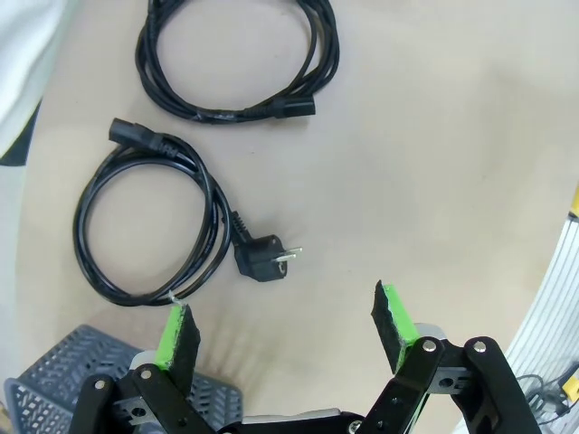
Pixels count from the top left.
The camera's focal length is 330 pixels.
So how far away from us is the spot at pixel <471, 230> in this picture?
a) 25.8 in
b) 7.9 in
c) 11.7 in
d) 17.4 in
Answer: c)
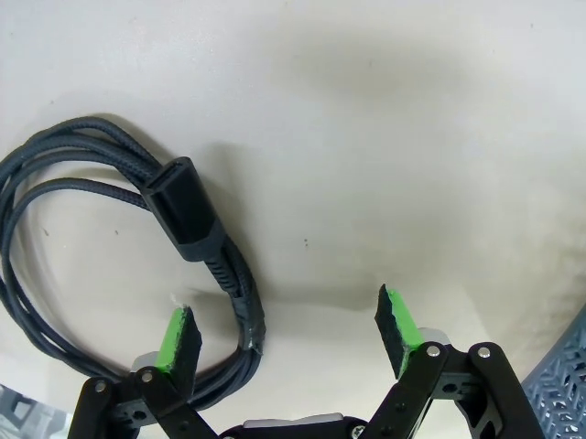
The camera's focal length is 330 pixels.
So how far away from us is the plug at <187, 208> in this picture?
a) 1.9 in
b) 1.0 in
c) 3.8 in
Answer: c)
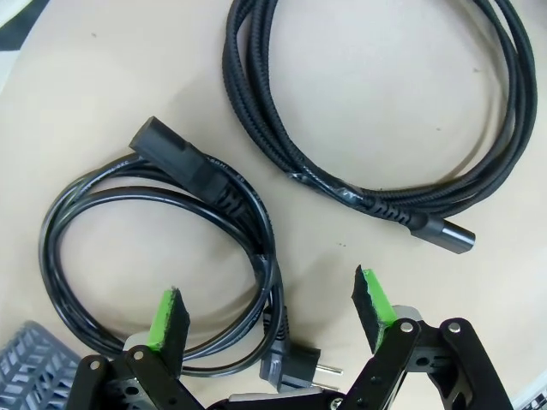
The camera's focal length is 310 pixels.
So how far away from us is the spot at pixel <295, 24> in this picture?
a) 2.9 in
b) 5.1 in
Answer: b)
